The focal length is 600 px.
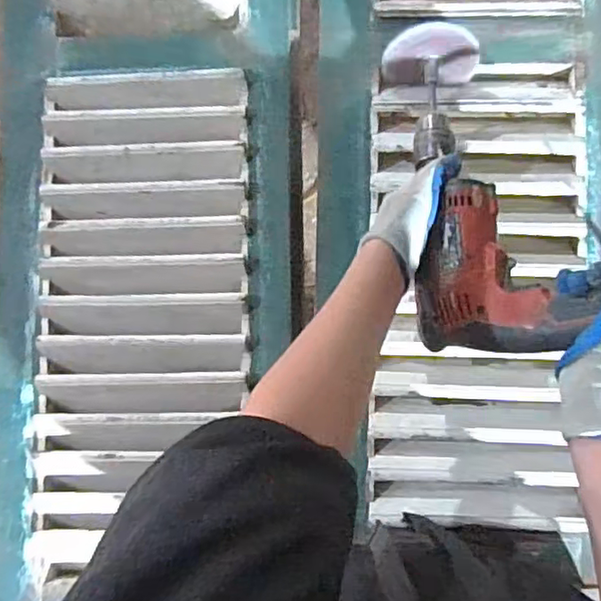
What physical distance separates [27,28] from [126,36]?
4.35 inches

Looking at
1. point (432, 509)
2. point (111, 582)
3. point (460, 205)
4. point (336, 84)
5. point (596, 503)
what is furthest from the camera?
point (336, 84)

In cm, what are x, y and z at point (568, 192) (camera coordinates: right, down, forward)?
(28.0, -11.3, 58.9)

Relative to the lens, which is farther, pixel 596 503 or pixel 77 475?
pixel 77 475

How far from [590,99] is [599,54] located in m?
0.045

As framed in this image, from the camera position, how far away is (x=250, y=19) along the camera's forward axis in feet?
2.200

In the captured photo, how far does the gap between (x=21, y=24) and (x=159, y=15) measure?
0.155 metres

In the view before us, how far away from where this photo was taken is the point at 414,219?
47.1 cm

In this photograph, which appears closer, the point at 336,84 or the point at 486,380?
the point at 486,380

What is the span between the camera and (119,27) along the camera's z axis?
2.317 feet

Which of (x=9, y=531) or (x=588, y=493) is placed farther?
(x=9, y=531)

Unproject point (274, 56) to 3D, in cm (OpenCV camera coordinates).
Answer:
(-2.5, -26.8, 66.4)

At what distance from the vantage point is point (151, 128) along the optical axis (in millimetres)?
672

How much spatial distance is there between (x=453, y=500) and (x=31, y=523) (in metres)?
0.438

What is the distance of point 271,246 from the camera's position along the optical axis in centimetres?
64.1

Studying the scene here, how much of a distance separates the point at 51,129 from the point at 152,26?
16.1 cm

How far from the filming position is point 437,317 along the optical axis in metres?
0.498

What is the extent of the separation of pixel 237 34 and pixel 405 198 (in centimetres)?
32.6

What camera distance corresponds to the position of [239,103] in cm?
65.9

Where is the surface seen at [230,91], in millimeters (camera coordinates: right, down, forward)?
(-72, -225, 657)

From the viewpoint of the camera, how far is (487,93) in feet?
2.036

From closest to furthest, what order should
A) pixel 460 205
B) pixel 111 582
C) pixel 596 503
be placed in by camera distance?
pixel 111 582 < pixel 596 503 < pixel 460 205

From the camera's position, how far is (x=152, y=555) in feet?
0.864
